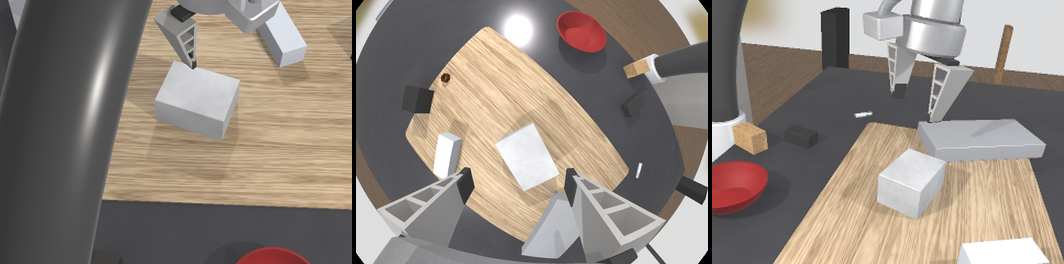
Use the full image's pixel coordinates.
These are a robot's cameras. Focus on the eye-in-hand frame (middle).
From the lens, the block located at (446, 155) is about 222 mm away.
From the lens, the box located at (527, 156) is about 208 mm away.
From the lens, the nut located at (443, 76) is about 232 mm away.
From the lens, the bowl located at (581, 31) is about 232 mm away.
